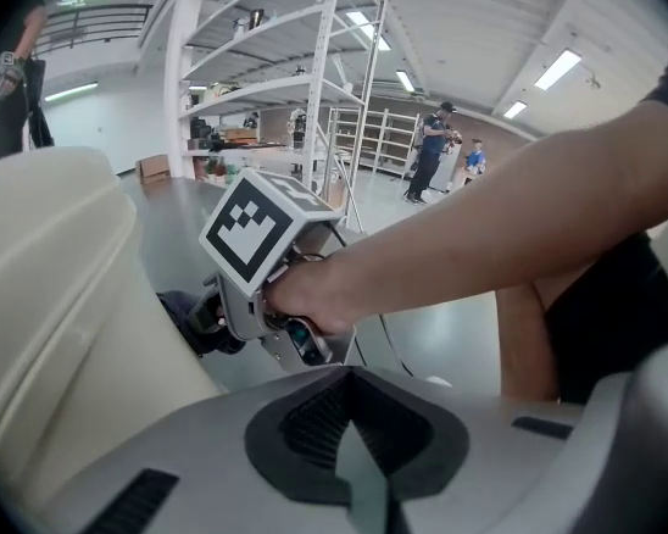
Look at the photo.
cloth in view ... Yep.
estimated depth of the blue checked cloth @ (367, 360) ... Blue checked cloth not visible.
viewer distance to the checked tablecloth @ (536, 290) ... Not in view.
